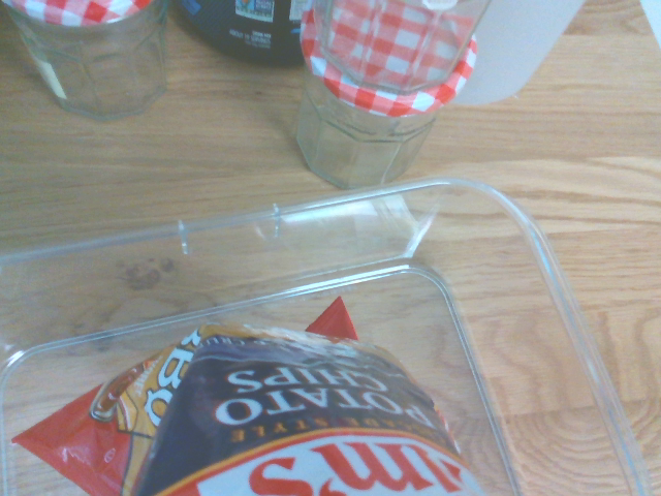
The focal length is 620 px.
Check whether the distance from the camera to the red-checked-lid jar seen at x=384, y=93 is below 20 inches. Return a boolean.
true
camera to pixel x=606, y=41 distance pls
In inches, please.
18.4 inches
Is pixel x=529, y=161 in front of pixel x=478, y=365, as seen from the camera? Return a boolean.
false
